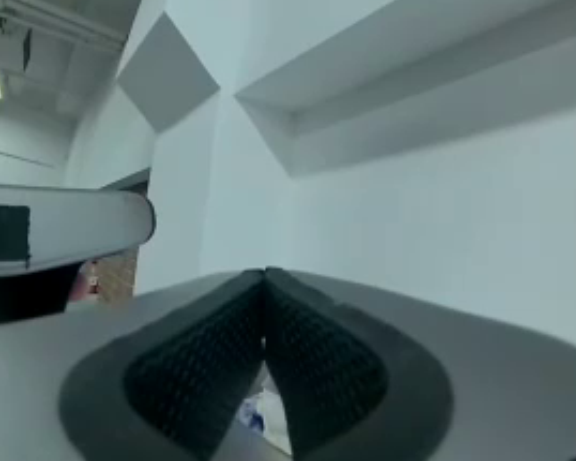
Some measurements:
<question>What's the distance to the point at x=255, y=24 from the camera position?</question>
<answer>55.5cm.</answer>
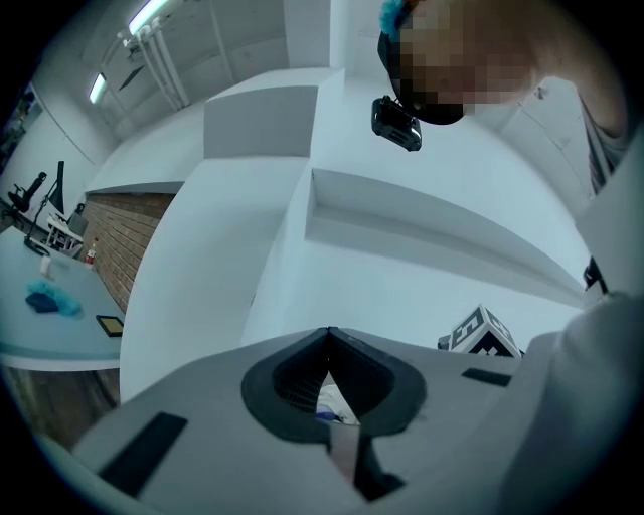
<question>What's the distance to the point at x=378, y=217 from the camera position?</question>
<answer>51.2cm.</answer>
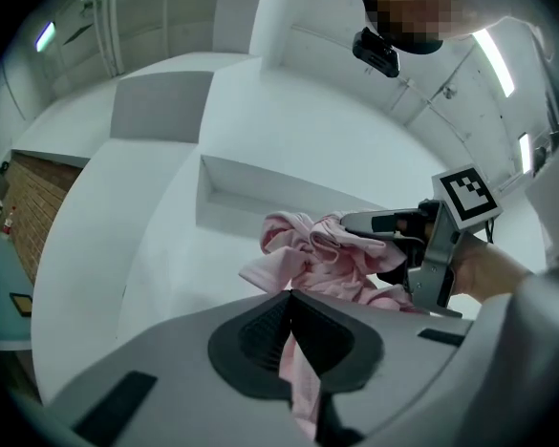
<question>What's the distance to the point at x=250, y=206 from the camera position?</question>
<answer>49.3cm.</answer>
